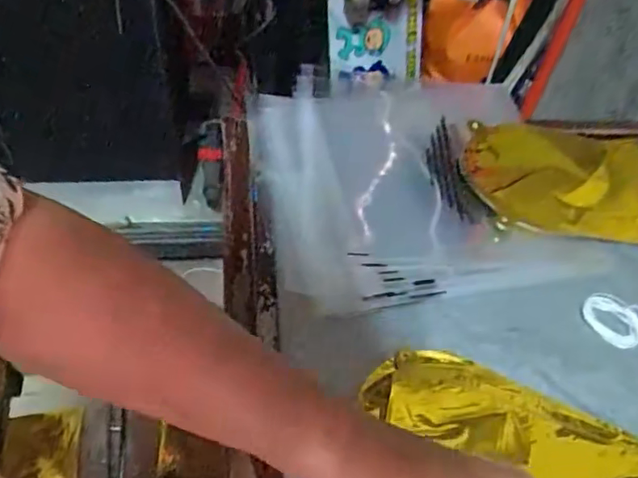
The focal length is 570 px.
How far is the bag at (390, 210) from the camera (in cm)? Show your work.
Opposite edges: (276, 257), (612, 257)
Real span ~ 27.8 cm
Span in pixels = 612 - 276 = 336 px
Distance = focal length * real span / span in pixels = 570 * 27.8 / 336 = 47.2 cm
